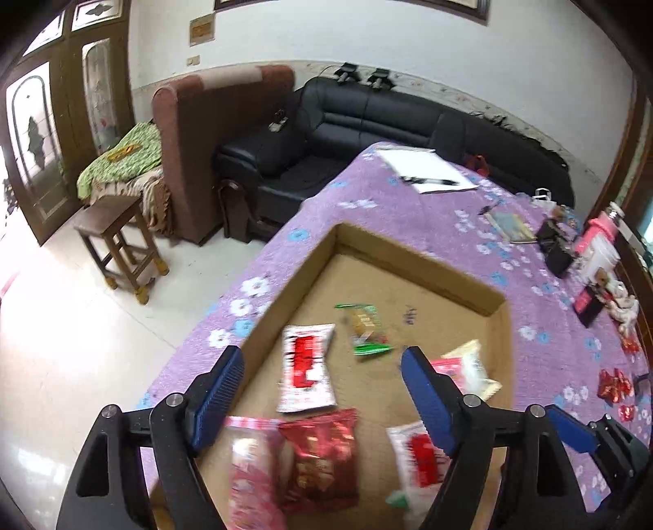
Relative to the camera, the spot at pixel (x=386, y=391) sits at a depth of 7.0 inches.
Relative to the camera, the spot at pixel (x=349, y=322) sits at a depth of 8.5 inches.
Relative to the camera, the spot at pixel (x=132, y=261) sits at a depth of 44.9 inches.
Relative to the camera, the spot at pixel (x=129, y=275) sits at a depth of 35.3 inches.
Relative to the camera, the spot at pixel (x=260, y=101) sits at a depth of 43.5 inches.
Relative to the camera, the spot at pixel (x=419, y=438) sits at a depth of 5.6 inches.
